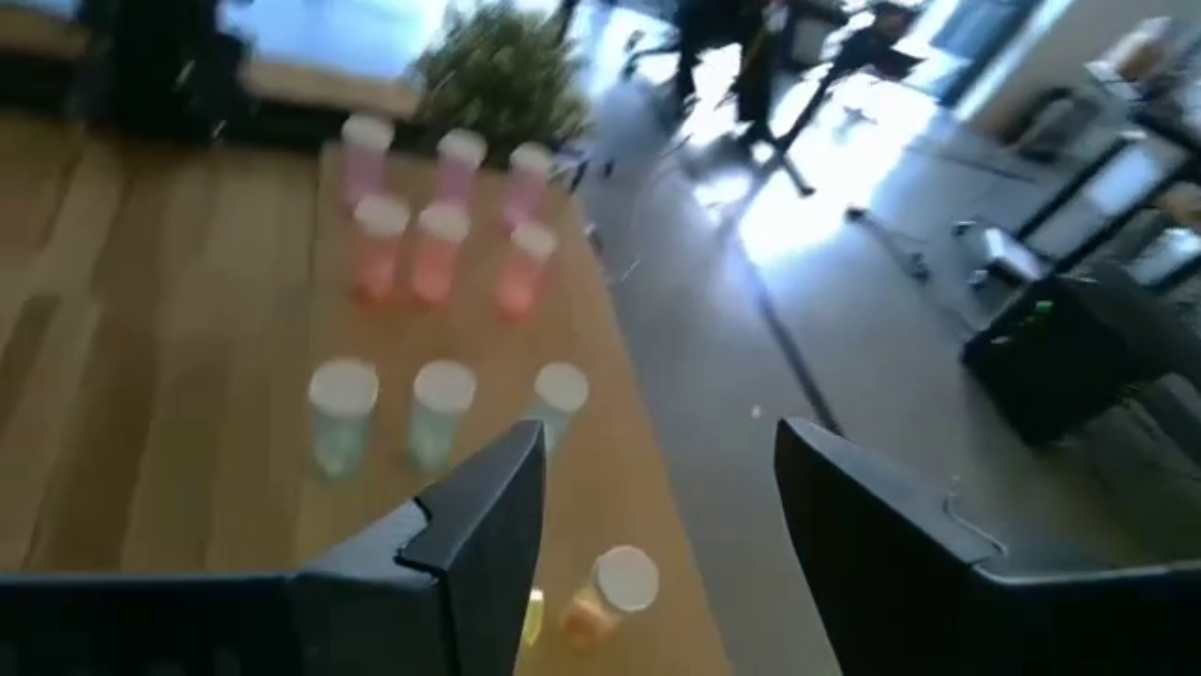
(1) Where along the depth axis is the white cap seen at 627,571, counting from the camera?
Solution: 245 mm
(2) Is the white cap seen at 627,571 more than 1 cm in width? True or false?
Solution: true
